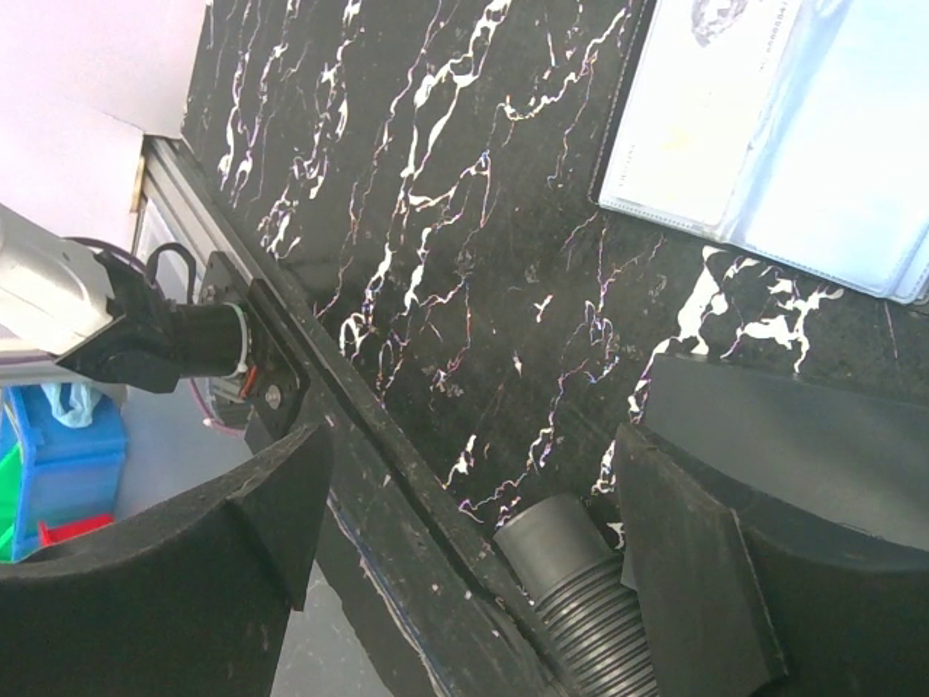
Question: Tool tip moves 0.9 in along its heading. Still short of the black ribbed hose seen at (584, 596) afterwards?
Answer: no

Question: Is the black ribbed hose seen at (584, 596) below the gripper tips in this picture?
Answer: yes

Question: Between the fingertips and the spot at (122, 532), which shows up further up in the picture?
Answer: the fingertips

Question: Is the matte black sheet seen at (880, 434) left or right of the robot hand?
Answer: right

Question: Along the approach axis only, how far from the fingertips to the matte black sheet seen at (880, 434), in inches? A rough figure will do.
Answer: ~1 in

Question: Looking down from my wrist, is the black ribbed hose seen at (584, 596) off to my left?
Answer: no

